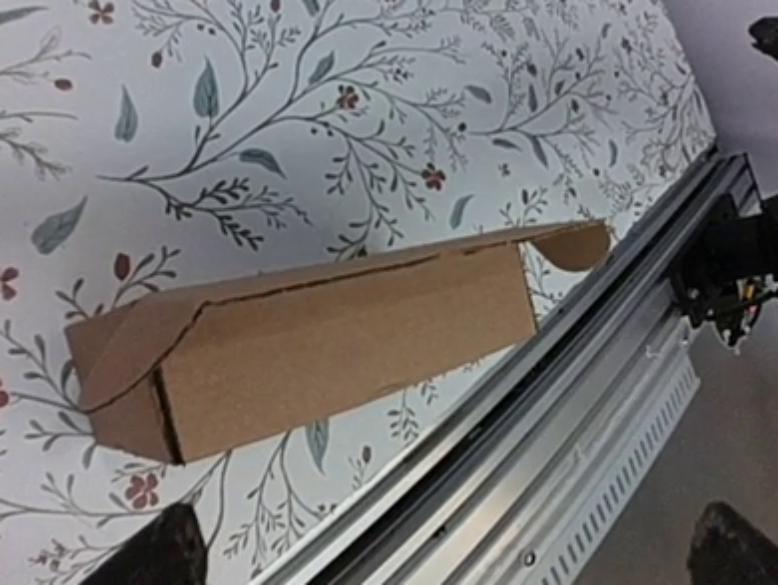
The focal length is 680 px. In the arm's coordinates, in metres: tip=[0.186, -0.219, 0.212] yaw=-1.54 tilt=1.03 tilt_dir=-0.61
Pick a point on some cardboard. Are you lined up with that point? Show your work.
Cardboard: at (194, 372)
Where the gripper would land if it went straight down: (79, 447)
Error right in the picture ≈ 0.011 m
Error up in the picture ≈ 0.032 m
Picture right, in the arm's axes = (cos(yaw), sin(yaw)) = (cos(-1.54), sin(-1.54)) = (0.031, -1.000)
Picture up, in the arm's axes = (-sin(yaw), cos(yaw)) = (1.000, 0.031)
Move = error right × picture right + error up × picture up = 0.011 × (0.031, -1.000) + 0.032 × (1.000, 0.031) = (0.032, -0.010) m
Target = tip + move = (0.186, -0.219) + (0.032, -0.010) = (0.218, -0.229) m
Length of the move = √(0.032² + (-0.010)²) = 0.034 m
Lined up (within 0.02 m)? 0.034 ≥ 0.02, so no
